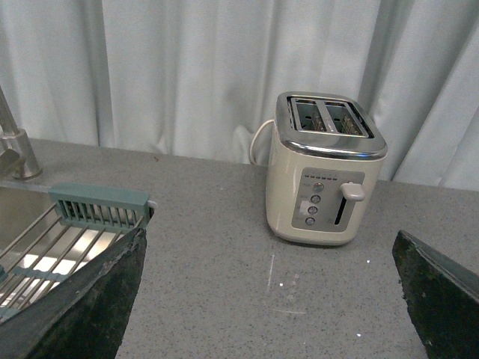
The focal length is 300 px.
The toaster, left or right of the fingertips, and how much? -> right by 10.4 centimeters
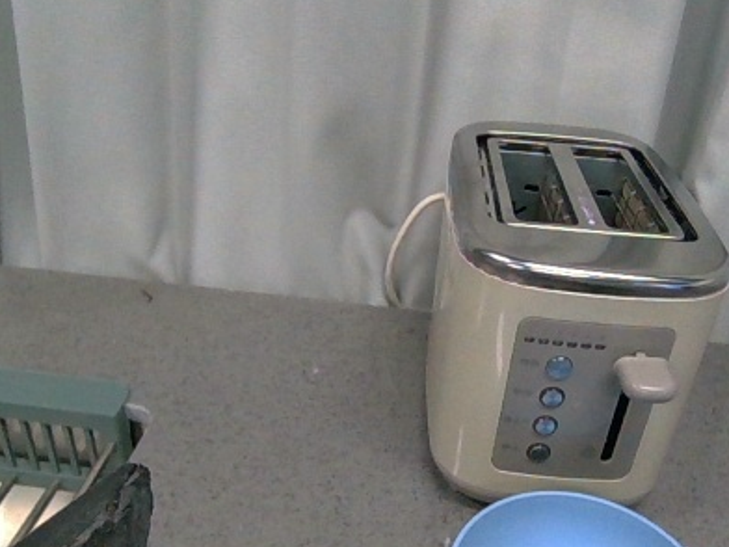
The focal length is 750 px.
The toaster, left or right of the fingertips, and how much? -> right by 9.2 centimeters
